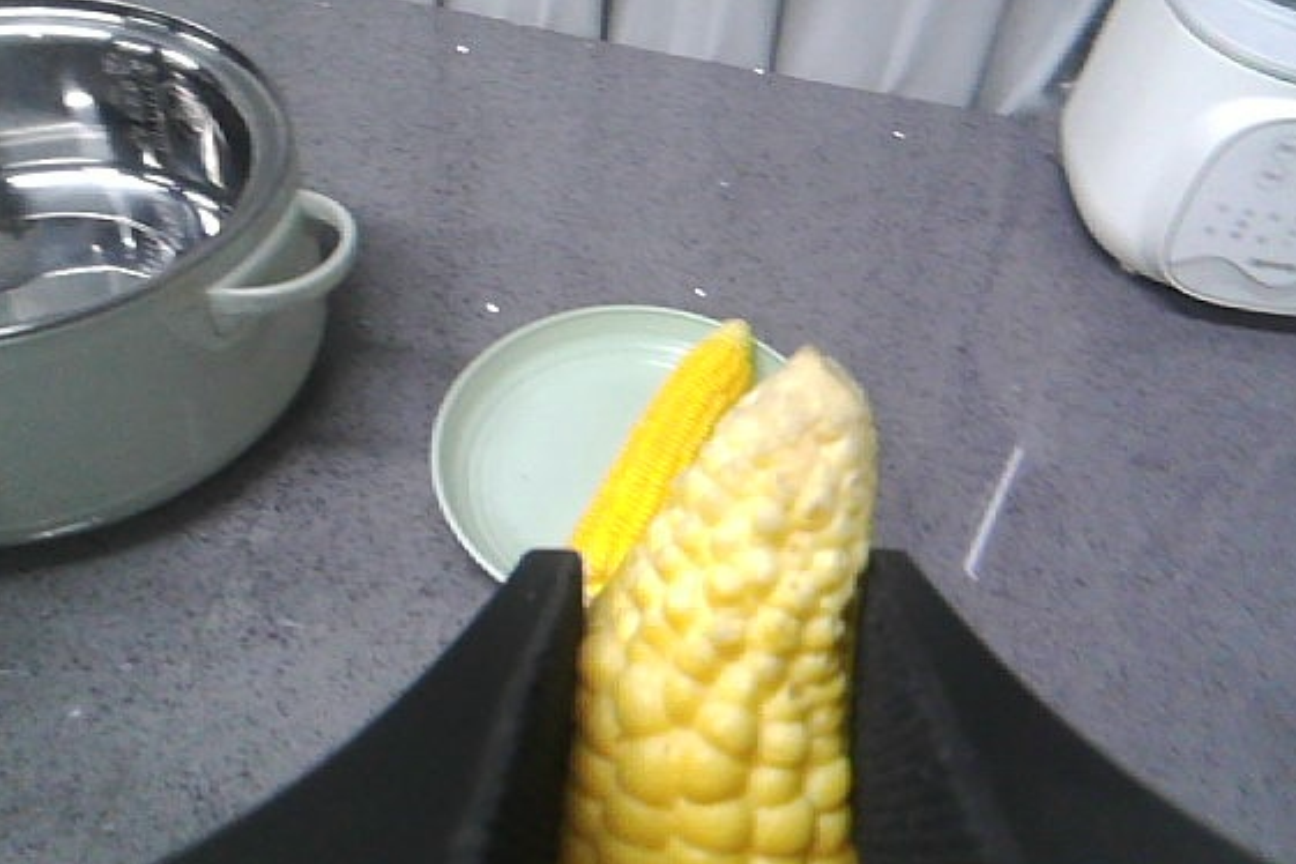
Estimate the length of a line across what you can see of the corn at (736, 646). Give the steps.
Real span ≈ 2.4 cm
Edge pixels: (585, 641), (846, 650)
Span in pixels = sqrt((846 - 585)^2 + (650 - 641)^2) = 261 px
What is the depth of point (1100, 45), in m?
0.755
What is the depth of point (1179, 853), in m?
0.068
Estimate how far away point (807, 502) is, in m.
0.108
